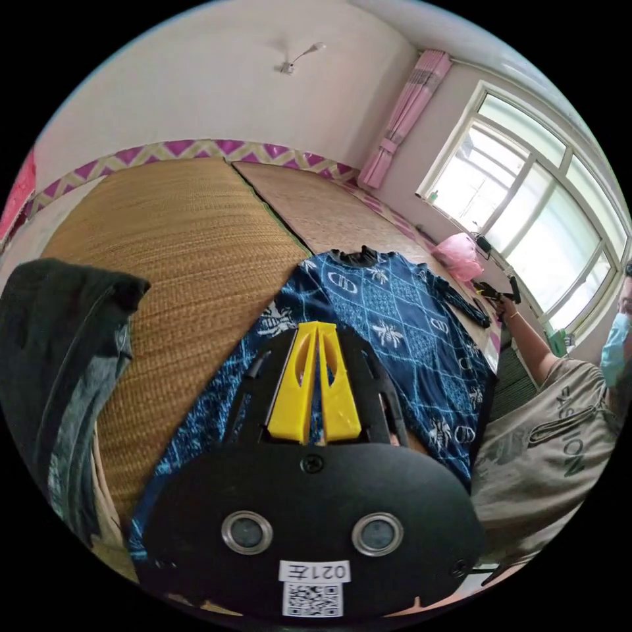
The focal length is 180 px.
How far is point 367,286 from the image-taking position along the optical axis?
491 millimetres

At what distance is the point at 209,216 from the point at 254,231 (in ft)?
0.551

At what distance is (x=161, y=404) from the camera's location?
0.574 feet

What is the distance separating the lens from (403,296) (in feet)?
1.782

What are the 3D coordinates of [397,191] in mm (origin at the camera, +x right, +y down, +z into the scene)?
(906, -1476, 1673)

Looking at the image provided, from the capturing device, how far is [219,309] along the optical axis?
29.2 cm

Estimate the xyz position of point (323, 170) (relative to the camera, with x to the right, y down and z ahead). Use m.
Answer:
(0.063, -1.758, 1.711)

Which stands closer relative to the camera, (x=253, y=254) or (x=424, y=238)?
(x=253, y=254)

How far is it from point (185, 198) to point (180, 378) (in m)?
0.689

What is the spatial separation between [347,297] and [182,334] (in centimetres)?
34.1

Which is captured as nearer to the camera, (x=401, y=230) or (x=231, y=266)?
(x=231, y=266)

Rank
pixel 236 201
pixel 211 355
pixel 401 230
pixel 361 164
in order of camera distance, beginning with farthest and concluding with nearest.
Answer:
pixel 361 164 → pixel 401 230 → pixel 236 201 → pixel 211 355

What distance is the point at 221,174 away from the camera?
78.5cm

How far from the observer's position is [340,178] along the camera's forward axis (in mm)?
1881

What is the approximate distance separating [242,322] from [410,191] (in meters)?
2.227

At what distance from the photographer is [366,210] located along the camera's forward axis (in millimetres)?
1223

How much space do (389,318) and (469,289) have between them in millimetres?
1172

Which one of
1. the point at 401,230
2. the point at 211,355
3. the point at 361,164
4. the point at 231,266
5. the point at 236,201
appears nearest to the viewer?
the point at 211,355

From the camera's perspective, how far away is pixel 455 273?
41.99 inches

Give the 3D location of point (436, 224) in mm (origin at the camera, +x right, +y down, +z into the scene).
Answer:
(1218, -1010, 1517)

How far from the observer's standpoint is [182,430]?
0.165 metres

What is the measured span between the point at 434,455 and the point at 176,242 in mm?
753

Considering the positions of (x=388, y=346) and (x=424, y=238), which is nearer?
(x=388, y=346)
